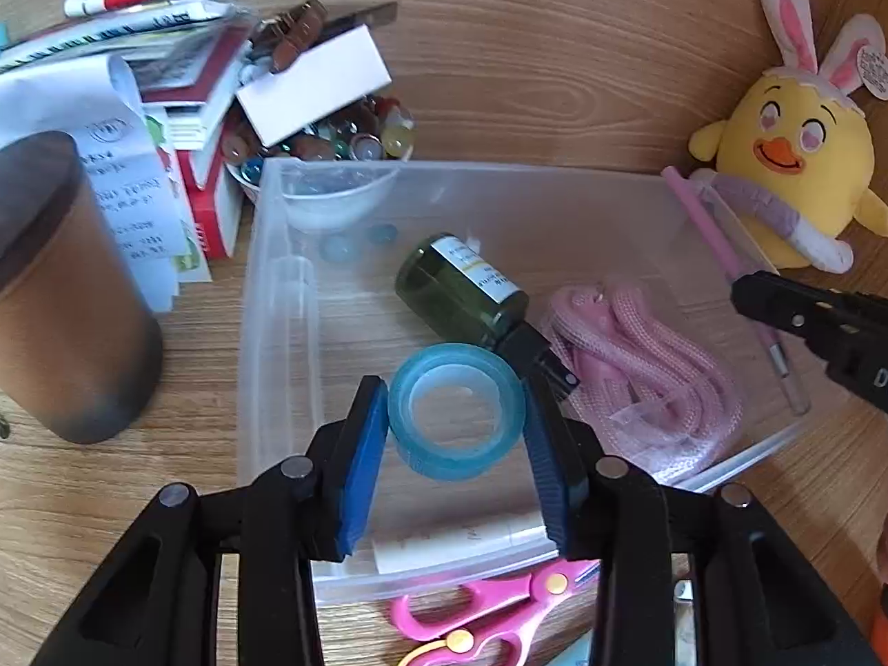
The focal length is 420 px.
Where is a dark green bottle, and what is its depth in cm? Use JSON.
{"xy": [469, 303], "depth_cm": 18.0}
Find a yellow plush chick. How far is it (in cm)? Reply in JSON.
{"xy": [795, 138], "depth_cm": 24.0}
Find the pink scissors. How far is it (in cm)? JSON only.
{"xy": [558, 580], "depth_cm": 13.5}
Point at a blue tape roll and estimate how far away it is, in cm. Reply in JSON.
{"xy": [477, 369], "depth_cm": 12.3}
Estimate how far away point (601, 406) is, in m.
0.17
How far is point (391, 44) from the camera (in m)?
0.24
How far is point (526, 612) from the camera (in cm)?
12.5
